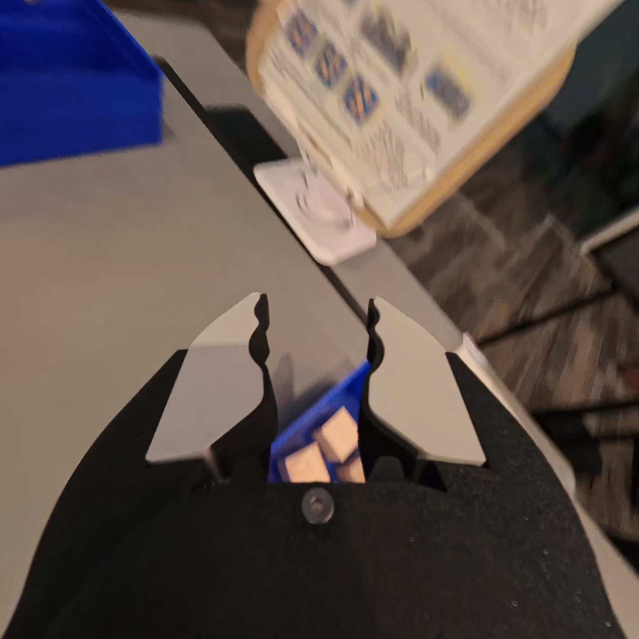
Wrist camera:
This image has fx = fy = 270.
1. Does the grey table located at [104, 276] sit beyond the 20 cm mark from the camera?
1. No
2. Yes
2.
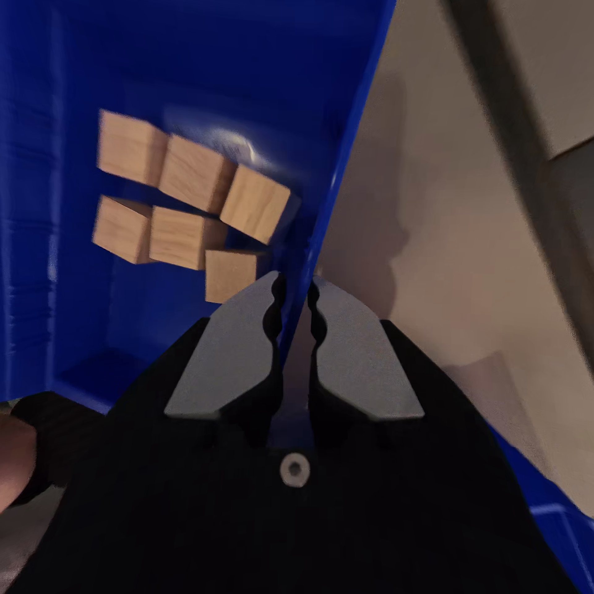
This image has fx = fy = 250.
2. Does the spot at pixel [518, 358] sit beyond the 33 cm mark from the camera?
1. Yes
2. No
2.
